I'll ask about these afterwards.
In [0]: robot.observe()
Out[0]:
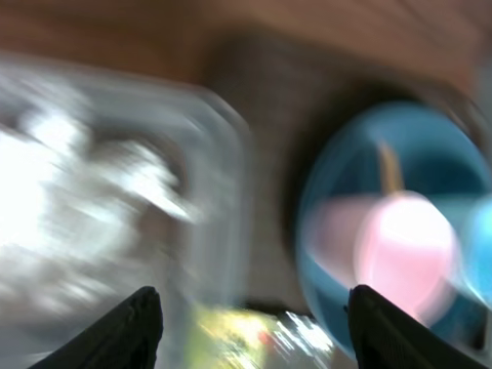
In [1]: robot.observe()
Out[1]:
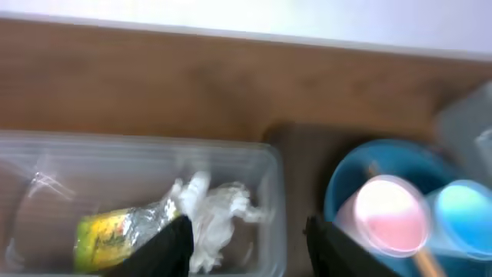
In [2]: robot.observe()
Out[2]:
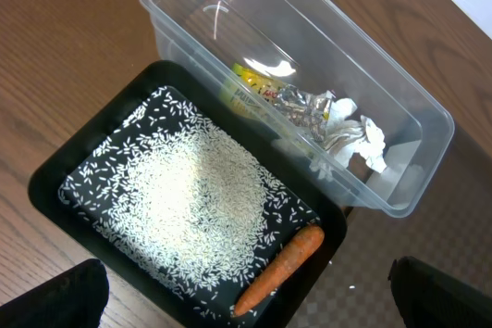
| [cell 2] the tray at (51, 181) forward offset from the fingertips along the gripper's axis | 0.178 m. |
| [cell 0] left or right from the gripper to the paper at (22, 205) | Left. |
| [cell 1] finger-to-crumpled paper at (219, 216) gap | 0.213 m. |
